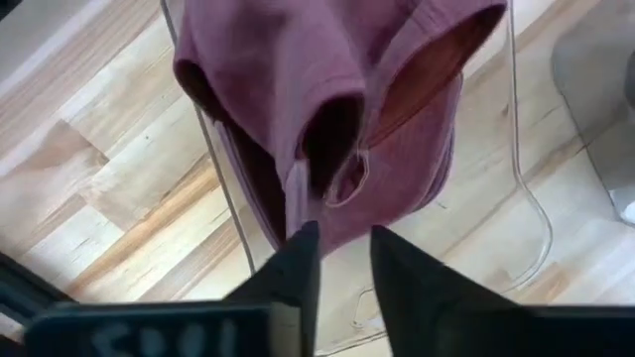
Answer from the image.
Going by depth from the camera, is pixel (527,166) the nearer one relative to pixel (82,94)? (yes/no)
no
So how far away from us is pixel (510,321) in this picture?
4.2 centimeters
Which object, pixel (40,182) or pixel (618,181), has more distance to the camera?
pixel (618,181)
Distance of pixel (618,181) relative to pixel (40,182)?
51.7 centimeters
Let me know the depth of pixel (55,72).
21.6 centimeters
Is pixel (186,167) in excess of 50 centimeters from the lens? (yes/no)
no
Work out how far pixel (527,166) is from pixel (510,321).
31.1 centimeters
